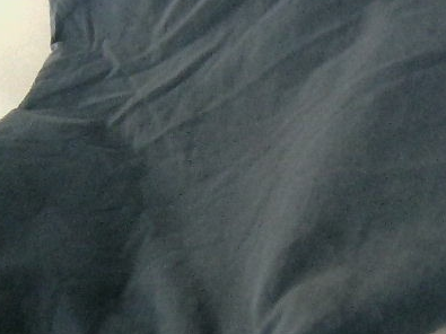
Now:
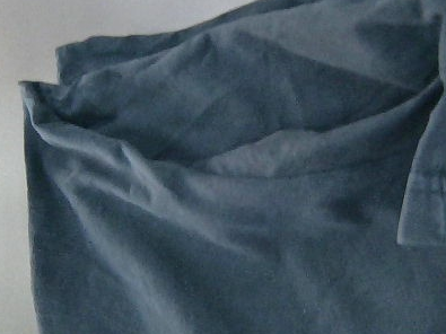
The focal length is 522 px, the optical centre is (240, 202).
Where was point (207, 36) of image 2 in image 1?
out of view
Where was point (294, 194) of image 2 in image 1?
out of view
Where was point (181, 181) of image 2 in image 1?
out of view
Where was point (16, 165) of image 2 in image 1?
out of view
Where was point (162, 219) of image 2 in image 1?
out of view
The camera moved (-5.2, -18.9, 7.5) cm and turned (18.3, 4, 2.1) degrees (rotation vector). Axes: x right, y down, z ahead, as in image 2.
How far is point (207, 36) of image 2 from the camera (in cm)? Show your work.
Match in image 1: out of view, so can't triangulate
Estimated depth ≈ 31.5 cm
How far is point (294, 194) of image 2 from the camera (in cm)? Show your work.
Match in image 1: out of view, so can't triangulate
Estimated depth ≈ 26.8 cm
